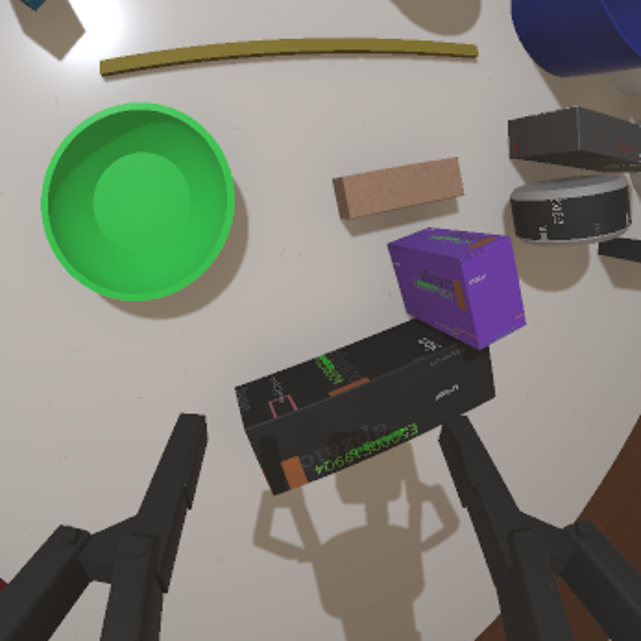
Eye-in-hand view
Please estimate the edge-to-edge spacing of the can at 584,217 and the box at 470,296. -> Roughly 49 mm
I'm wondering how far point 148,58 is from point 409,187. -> Roughly 170 mm
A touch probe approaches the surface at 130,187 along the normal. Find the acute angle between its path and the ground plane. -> Roughly 90 deg
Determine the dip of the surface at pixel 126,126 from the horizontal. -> Roughly 54 deg
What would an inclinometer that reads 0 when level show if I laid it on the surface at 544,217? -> Roughly 72 deg
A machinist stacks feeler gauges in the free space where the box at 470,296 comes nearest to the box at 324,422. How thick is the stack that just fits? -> Roughly 6 mm
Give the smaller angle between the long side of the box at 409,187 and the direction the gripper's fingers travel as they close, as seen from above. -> Roughly 14 deg
